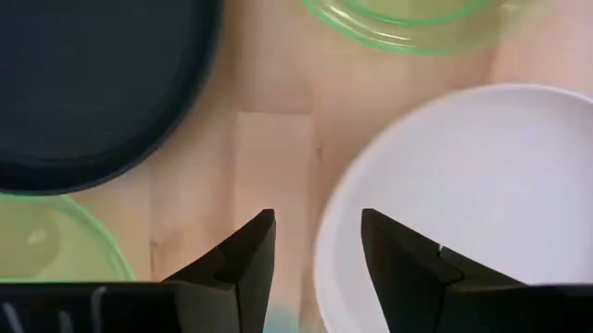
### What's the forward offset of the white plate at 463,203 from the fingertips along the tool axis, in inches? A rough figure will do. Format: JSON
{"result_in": 2}

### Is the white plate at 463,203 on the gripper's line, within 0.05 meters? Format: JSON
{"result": false}

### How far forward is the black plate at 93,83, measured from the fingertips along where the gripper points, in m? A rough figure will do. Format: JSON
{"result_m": 0.06}

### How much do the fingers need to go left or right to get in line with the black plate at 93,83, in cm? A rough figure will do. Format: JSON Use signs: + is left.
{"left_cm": 11}

